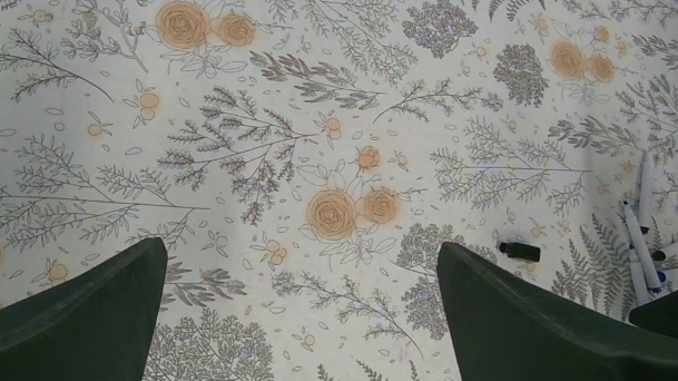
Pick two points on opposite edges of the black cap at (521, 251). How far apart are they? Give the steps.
Real size ≈ 3.6 cm
Endpoints: (498, 247), (540, 255)
Apparent size = sqrt((540 - 498)^2 + (255 - 247)^2) = 43 px
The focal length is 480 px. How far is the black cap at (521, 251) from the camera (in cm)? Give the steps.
Depth = focal length * real size / apparent size = 480 * 3.6 / 43 = 40.2 cm
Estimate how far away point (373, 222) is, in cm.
37.3
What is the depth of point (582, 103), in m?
0.454
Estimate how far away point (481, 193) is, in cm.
40.5
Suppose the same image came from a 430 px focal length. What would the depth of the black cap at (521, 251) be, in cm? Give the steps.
Depth = focal length * real size / apparent size = 430 * 3.6 / 43 = 36.0 cm
